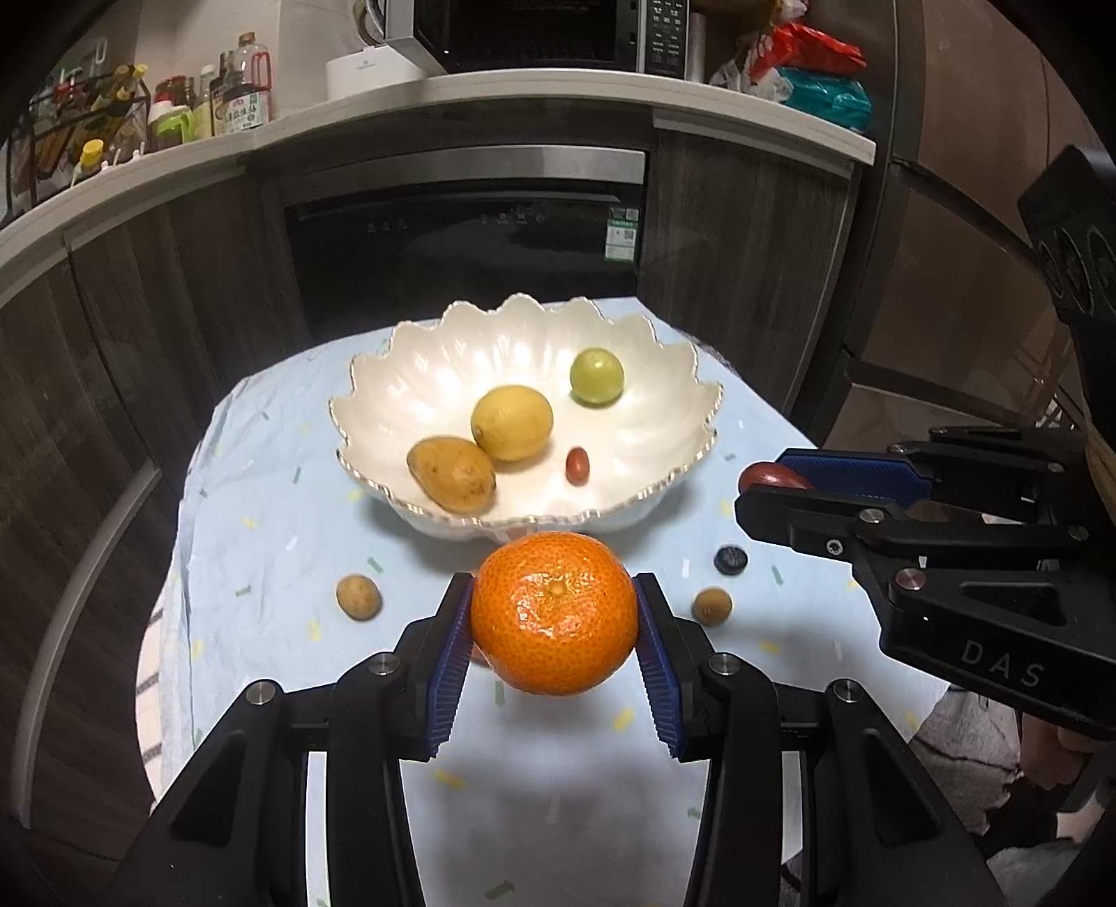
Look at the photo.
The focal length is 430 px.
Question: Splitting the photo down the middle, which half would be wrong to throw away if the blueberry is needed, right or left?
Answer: right

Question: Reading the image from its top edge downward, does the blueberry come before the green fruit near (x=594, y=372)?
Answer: no

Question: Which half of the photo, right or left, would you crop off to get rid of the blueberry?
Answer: right

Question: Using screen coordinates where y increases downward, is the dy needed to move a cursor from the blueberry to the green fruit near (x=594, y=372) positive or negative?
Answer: negative

